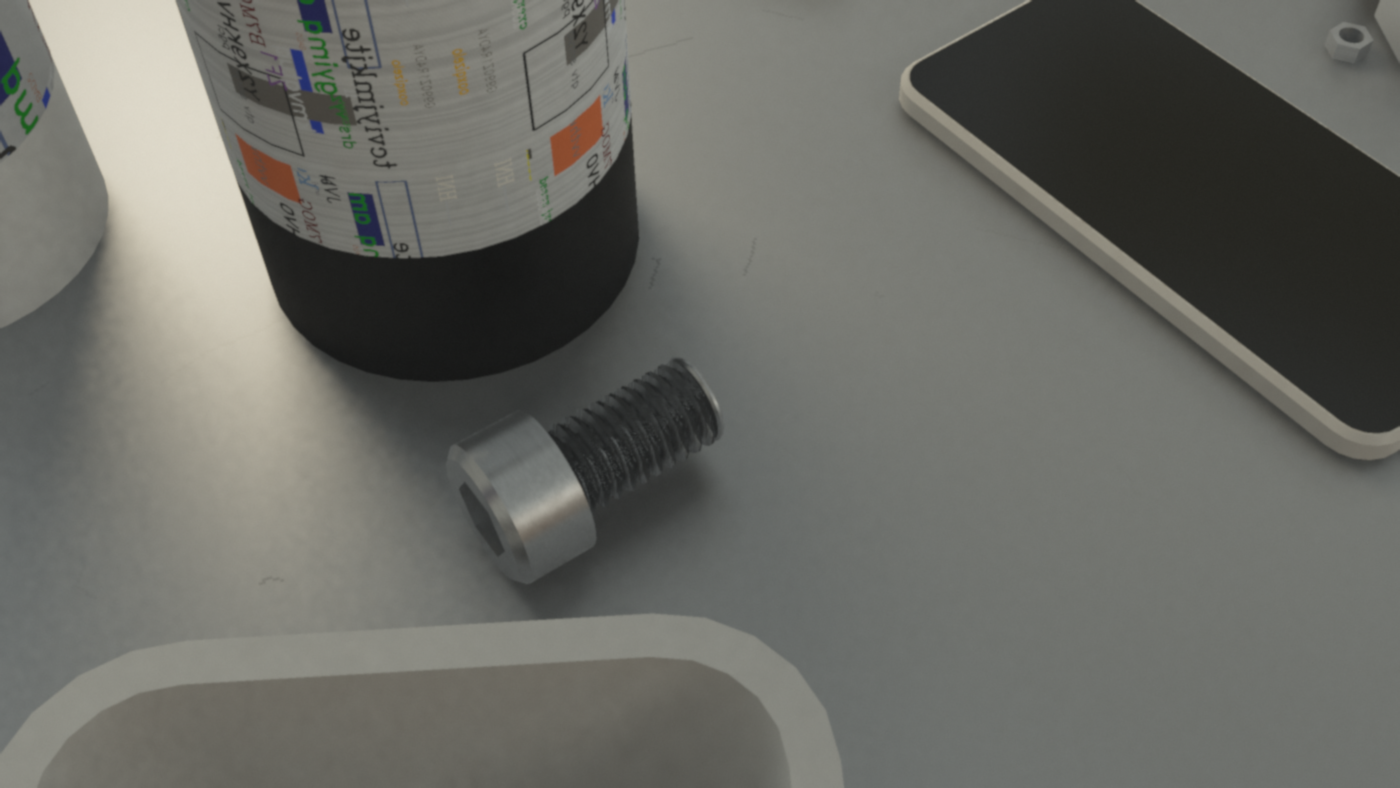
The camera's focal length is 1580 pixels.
Along the camera's viewing axis, pixel [486, 270] is 32.5 centimetres out.
Along the camera's viewing axis, pixel [938, 635] is 30.8 centimetres out.
Along the camera's viewing axis, the nut at pixel [1348, 42] is 40.8 centimetres out.
